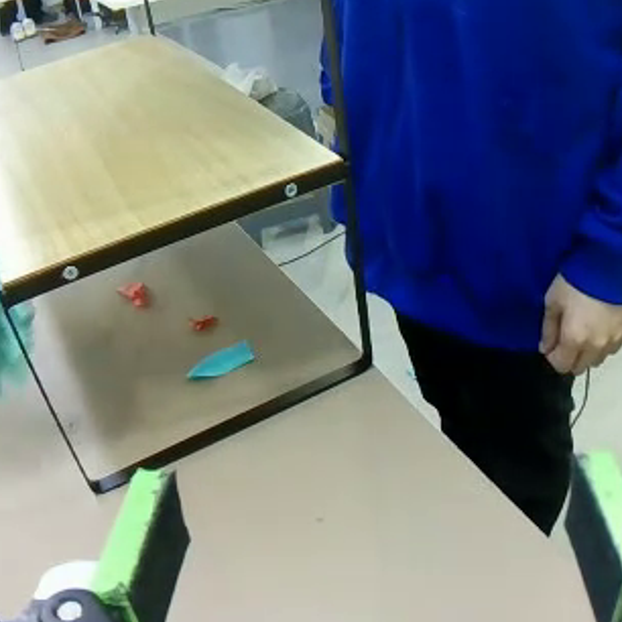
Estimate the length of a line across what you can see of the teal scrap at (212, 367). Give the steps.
Physical size: about 5.1 cm
Opposite edges: (189, 379), (250, 348)
Size in the image = sqrt((250 - 189)^2 + (379 - 348)^2) = 68 px
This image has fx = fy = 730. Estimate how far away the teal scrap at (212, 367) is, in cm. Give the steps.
Depth = focal length * physical size / size in the image = 730 * 5.1 / 68 = 54.7 cm
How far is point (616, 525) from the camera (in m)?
0.12
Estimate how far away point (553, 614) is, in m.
0.34
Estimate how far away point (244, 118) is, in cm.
48.2
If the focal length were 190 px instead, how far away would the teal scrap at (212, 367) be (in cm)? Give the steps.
Depth = focal length * physical size / size in the image = 190 * 5.1 / 68 = 14.2 cm
